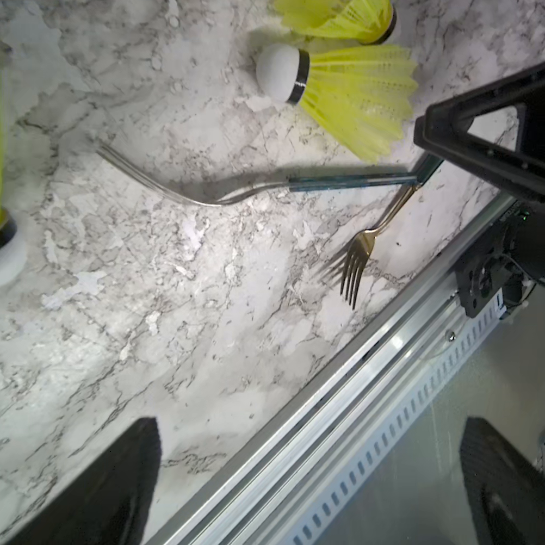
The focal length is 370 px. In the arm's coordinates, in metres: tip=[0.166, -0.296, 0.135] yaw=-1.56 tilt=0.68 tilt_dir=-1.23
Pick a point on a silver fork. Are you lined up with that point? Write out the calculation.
Silver fork: at (360, 248)
Going straight down, the gripper lands at: (159, 281)
Gap right in the image ≈ 0.143 m
Gap up in the image ≈ -0.011 m (as if seen from straight overhead; perspective puts the point's pixel above the landing spot)
Image right, in the arm's axes = (cos(yaw), sin(yaw)) = (cos(-1.56), sin(-1.56)) = (0.011, -1.000)
Image up, in the arm's axes = (-sin(yaw), cos(yaw)) = (1.000, 0.011)
Move = gap right × image right + gap up × image up = 0.143 × (0.011, -1.000) + (-0.011) × (1.000, 0.011) = (-0.009, -0.143) m
Goal = tip + move = (0.166, -0.296) + (-0.009, -0.143) = (0.157, -0.439) m
Distance to move = √((-0.009)² + (-0.143)²) = 0.143 m
Lined up (within 0.02 m)? 0.143 ≥ 0.02, so no
